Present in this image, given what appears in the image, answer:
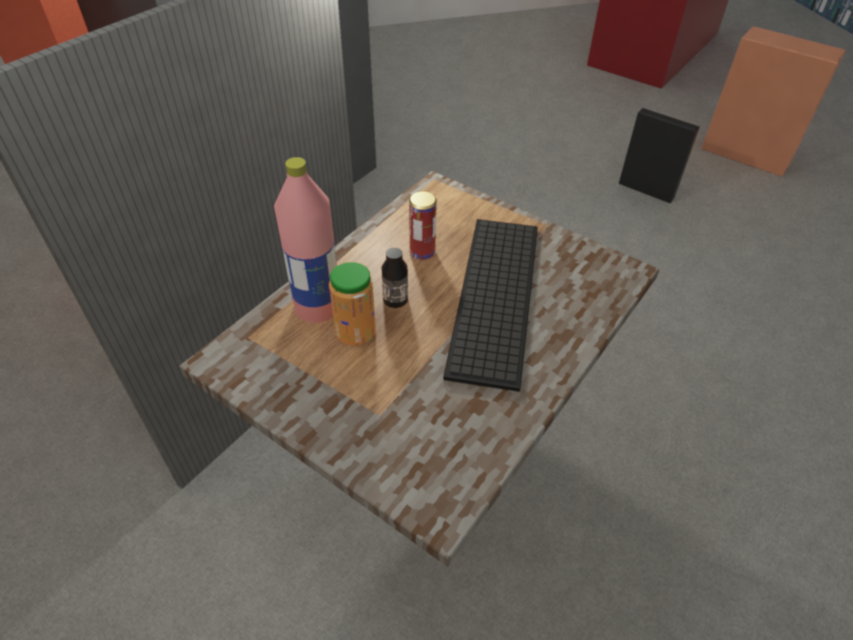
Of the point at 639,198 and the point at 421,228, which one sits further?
the point at 639,198

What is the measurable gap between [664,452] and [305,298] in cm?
119.5

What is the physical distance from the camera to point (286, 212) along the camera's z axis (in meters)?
1.010

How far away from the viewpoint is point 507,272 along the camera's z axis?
125.7 cm

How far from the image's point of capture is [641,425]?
74.26 inches

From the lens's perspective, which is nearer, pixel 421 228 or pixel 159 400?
pixel 421 228

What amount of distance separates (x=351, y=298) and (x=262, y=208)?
0.563m

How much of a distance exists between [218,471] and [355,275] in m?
0.971

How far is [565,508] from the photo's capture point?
67.07 inches

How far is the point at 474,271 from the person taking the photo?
4.119 feet

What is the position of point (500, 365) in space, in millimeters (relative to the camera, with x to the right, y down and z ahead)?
(125, 77, 1095)

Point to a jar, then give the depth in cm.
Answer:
(352, 302), 105.9 cm

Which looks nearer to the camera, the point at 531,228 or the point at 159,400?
the point at 531,228

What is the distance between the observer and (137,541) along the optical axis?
5.346 feet

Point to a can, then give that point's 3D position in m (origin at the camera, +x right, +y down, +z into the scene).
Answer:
[422, 225], at (-0.007, -0.181, 1.232)

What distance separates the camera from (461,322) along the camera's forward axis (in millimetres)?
1162

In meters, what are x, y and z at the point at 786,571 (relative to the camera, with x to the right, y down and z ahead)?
(0.892, 0.622, 1.596)

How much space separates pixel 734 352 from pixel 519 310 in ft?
4.023

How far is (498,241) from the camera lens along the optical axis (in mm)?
1318
